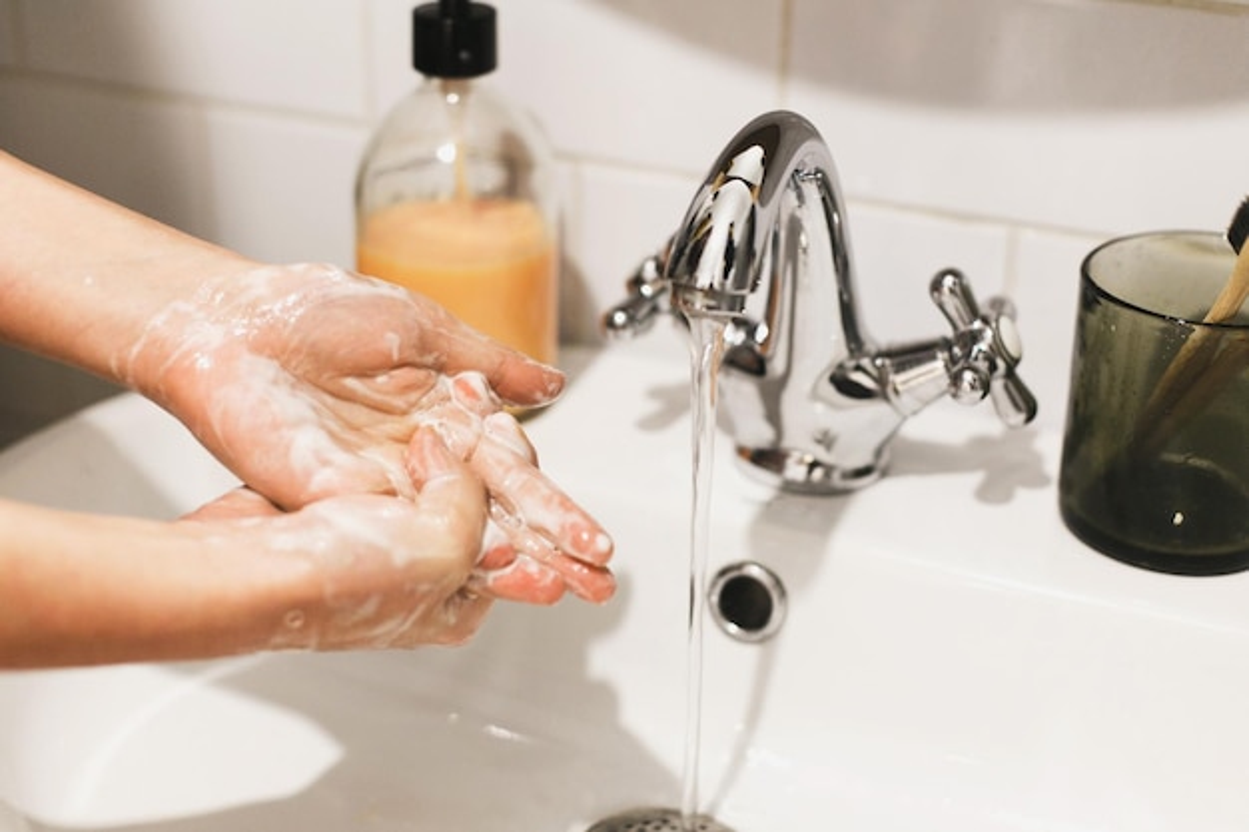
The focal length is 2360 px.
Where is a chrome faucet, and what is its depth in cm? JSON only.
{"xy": [811, 320], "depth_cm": 79.9}
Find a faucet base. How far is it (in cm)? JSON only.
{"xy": [805, 471], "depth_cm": 82.9}
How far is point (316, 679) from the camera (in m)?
0.853
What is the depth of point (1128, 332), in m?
0.764
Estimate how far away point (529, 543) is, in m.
0.700
